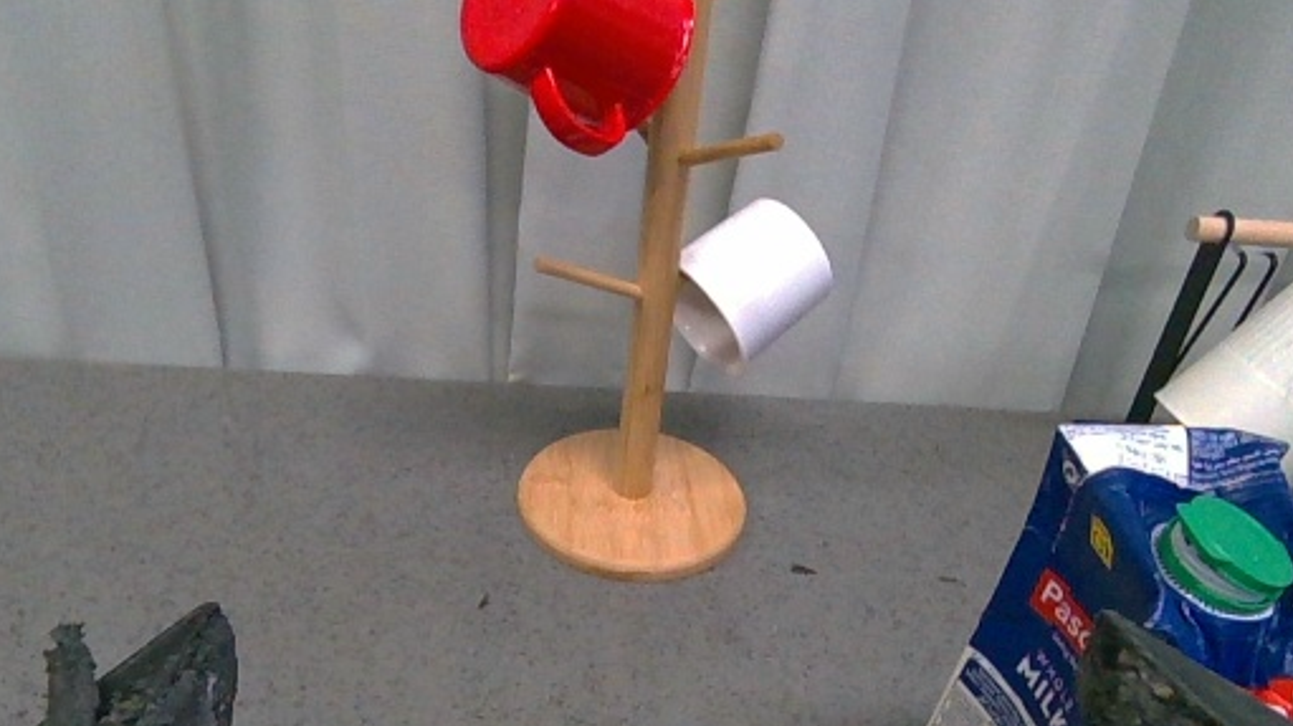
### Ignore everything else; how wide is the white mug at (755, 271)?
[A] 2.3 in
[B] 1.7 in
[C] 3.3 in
C

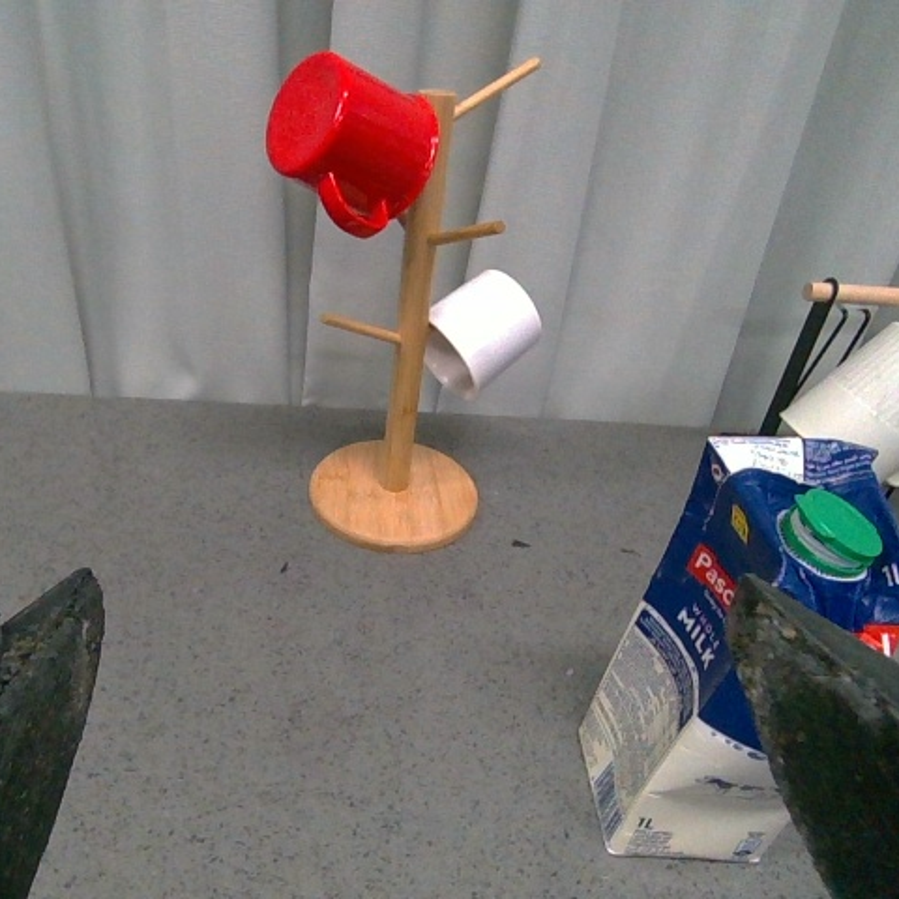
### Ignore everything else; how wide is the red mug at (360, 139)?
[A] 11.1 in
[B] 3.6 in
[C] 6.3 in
B

